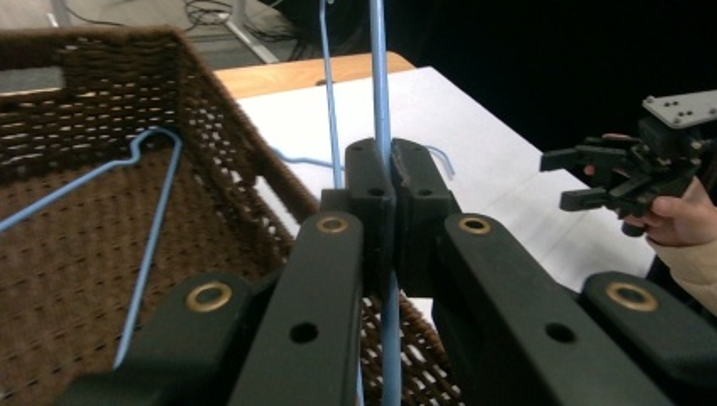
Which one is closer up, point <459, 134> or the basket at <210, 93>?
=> basket at <210, 93>
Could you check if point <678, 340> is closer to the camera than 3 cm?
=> No.
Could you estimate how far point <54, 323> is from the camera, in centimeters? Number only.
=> 24.3
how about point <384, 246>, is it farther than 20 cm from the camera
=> No.
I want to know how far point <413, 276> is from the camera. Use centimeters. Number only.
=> 9.2
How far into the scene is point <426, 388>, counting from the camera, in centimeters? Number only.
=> 20.7
